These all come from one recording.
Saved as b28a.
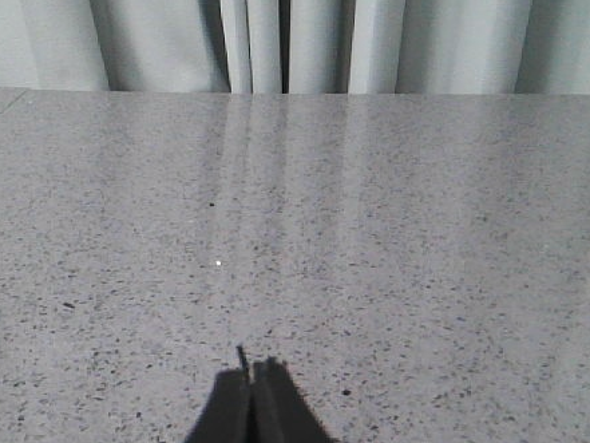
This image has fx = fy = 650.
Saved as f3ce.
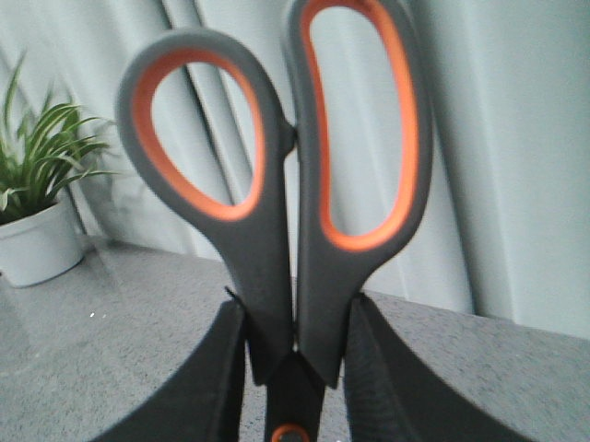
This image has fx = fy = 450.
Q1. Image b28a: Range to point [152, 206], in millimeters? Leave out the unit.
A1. 378

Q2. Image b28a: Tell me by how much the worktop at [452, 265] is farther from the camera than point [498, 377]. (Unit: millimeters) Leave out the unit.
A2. 77

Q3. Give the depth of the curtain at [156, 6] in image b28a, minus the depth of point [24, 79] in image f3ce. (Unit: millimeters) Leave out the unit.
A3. -248

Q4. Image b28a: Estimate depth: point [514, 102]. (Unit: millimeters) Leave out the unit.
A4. 608

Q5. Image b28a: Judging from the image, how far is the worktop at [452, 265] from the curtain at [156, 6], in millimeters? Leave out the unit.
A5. 428

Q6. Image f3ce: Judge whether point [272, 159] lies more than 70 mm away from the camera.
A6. Yes

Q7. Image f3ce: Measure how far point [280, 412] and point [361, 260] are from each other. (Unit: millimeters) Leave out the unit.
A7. 49

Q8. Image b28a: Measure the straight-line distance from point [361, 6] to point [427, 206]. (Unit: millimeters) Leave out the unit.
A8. 291

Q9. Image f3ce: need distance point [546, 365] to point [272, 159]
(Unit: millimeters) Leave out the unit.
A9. 379

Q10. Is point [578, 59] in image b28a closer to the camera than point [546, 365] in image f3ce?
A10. No

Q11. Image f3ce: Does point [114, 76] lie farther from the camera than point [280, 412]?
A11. Yes

